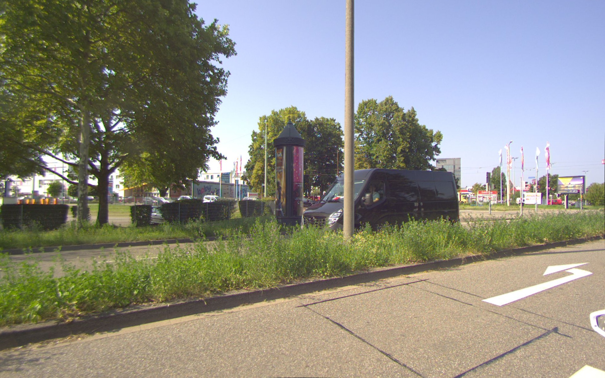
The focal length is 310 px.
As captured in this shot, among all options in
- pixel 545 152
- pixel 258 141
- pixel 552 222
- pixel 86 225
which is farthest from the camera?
pixel 258 141

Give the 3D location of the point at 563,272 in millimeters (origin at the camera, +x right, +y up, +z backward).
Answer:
(5070, -1526, -6082)

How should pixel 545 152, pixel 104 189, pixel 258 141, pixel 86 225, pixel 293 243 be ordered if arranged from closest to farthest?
1. pixel 293 243
2. pixel 86 225
3. pixel 104 189
4. pixel 545 152
5. pixel 258 141

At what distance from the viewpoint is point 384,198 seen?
9404 millimetres

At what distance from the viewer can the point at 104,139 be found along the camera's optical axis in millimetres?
17937

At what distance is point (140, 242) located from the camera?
10497 mm

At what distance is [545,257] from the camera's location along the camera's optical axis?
7432 millimetres

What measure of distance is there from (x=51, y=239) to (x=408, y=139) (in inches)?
2558

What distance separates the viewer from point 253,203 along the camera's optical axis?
29225 millimetres

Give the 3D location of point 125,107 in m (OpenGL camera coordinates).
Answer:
(-9.03, 4.05, -15.64)

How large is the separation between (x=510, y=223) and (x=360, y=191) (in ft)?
15.5

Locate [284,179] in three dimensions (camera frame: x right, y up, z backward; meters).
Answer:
(-1.02, 0.56, -15.53)

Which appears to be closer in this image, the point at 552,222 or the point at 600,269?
the point at 600,269

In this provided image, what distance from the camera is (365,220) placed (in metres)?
7.49

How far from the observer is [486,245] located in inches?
298

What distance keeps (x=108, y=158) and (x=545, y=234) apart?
27.1 meters

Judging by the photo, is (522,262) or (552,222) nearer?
(522,262)

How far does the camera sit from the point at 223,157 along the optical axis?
1887cm

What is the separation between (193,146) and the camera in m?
17.9

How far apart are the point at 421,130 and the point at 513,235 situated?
2566 inches

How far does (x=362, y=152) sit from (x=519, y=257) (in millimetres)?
61517

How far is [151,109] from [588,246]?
1540 cm

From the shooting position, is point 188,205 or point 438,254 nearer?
point 438,254
